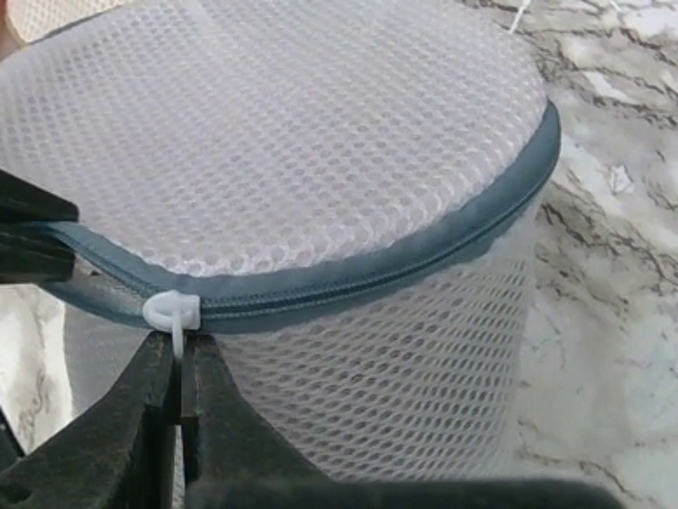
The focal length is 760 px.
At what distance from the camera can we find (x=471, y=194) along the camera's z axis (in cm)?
15.6

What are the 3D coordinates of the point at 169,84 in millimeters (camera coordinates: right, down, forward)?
(-41, -41, 179)

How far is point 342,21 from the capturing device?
0.191m

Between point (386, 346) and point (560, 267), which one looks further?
point (560, 267)

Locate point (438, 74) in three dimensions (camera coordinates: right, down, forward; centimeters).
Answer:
(2.2, -4.1, 17.7)

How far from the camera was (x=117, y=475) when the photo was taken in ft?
0.251

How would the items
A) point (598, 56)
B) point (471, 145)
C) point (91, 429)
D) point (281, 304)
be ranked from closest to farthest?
1. point (91, 429)
2. point (281, 304)
3. point (471, 145)
4. point (598, 56)

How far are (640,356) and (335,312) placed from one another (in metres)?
0.167

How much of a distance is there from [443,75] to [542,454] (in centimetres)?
15.8

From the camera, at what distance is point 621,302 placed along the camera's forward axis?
28.2 centimetres

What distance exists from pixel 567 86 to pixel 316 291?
201 mm

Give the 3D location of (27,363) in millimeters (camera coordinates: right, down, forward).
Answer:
(-159, 56, 366)

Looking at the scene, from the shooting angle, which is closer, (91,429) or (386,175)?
(91,429)

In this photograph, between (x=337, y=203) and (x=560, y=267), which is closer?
(x=337, y=203)

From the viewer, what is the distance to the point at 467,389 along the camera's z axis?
6.92 inches

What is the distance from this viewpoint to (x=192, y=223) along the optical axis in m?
0.146

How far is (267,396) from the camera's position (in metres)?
0.147

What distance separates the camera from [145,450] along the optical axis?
0.290 ft

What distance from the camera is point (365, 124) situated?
0.166 metres

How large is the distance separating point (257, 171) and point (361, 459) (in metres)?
0.065

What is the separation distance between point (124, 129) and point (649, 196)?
0.646ft

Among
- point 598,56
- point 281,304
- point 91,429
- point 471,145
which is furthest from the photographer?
point 598,56
